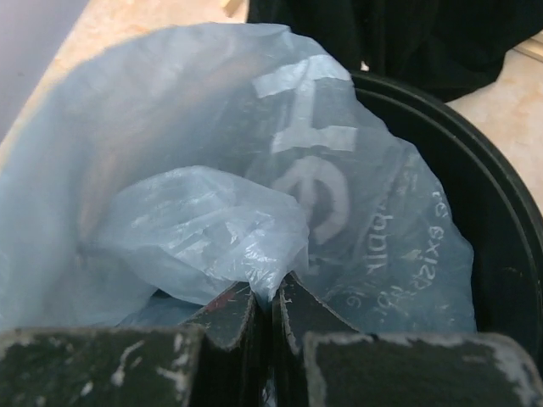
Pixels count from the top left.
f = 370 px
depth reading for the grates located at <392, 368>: No grates in this image.
d_depth(the surface at <391, 191>, the surface at <422, 381>): 0.120 m.
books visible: No.
bag in view: Yes.
